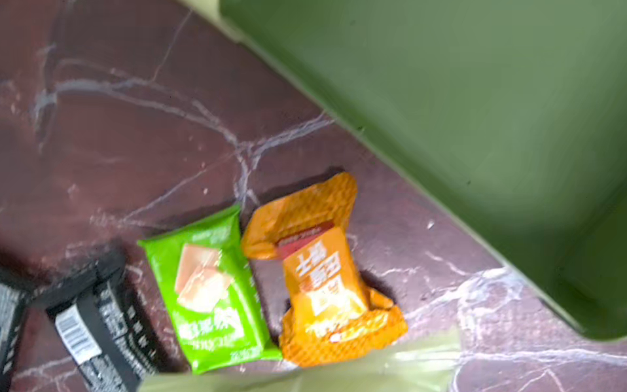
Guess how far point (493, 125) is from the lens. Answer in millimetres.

Around 208 millimetres.

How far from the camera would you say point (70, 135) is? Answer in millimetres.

Around 220 millimetres.

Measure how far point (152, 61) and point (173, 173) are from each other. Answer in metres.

Around 0.051 metres.

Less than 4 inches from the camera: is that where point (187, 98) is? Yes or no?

No.

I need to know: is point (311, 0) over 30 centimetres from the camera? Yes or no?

No.

